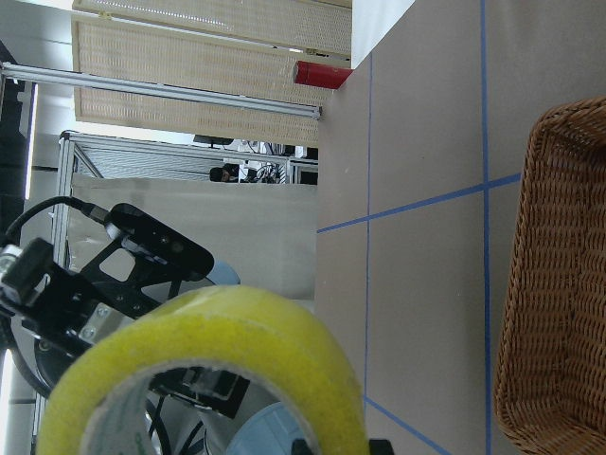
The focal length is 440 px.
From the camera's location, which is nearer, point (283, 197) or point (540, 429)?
point (540, 429)

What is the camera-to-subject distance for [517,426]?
45.6 centimetres

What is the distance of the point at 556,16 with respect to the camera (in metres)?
0.512

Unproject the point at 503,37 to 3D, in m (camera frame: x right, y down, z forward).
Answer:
(0.275, -0.259, 0.599)

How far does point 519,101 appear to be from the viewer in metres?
0.563

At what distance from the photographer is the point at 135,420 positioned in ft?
0.472

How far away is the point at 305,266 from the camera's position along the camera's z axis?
1808 mm

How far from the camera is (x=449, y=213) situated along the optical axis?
2.300 ft

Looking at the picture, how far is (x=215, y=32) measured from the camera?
163.1 centimetres

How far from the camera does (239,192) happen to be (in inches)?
70.69

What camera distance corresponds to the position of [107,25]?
1.514 metres

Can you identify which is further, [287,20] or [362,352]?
[287,20]

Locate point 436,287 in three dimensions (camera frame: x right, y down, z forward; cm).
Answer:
(22.1, 10.2, 72.2)

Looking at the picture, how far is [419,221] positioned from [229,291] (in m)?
0.693

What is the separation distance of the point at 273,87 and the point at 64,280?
1.543m

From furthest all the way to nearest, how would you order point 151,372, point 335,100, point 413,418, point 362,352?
point 335,100
point 362,352
point 413,418
point 151,372

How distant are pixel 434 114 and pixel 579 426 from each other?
51.2cm

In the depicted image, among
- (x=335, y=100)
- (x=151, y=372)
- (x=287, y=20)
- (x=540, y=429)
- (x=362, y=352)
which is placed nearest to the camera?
(x=151, y=372)

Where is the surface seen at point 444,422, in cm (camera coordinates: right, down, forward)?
(22.1, 30.7, 68.2)

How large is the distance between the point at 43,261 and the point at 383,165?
77.6cm

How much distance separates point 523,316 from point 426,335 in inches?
11.57

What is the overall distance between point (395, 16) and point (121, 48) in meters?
1.004
